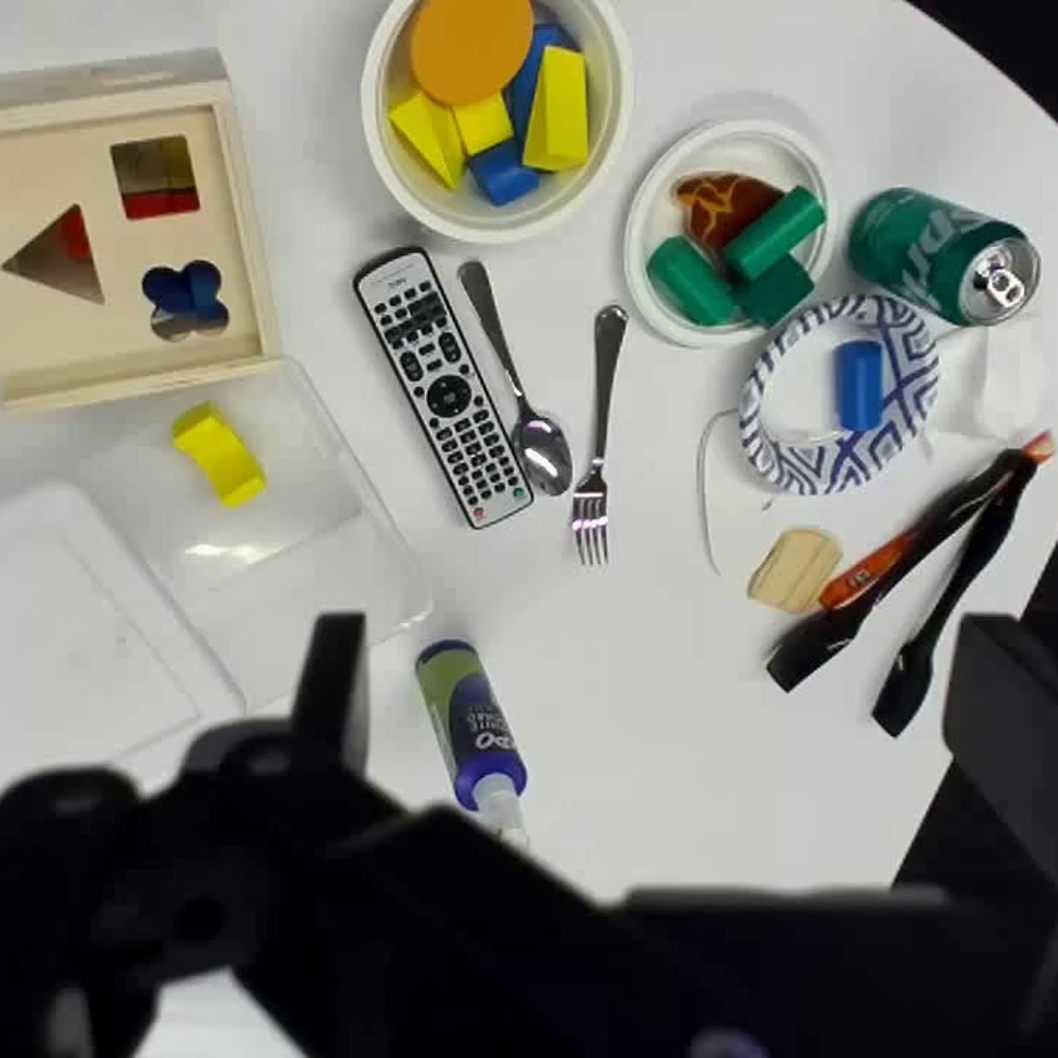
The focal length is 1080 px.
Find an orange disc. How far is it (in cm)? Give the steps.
Location: (469, 46)
Edge pixels: (407, 54), (526, 54)
Size in pixels = 526 - 407 = 119 px
True size: about 6.8 cm
Depth = focal length * true size / size in pixels = 1080 * 6.8 / 119 = 61.7 cm
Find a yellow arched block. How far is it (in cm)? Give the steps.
Location: (219, 456)
Edge pixels: (185, 413), (253, 498)
Size in pixels = sqrt((253 - 185)^2 + (498 - 413)^2) = 109 px
True size: about 6.8 cm
Depth = focal length * true size / size in pixels = 1080 * 6.8 / 109 = 67.4 cm
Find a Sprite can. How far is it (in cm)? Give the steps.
Location: (938, 254)
Edge pixels: (853, 227), (1031, 292)
Size in pixels = sqrt((1031 - 853)^2 + (292 - 227)^2) = 189 px
True size: about 12.5 cm
Depth = focal length * true size / size in pixels = 1080 * 12.5 / 189 = 71.4 cm
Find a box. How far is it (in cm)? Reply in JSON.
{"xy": [341, 581], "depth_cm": 78.1}
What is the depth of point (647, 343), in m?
0.75
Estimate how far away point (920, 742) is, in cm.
100.4
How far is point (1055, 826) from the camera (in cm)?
13.2
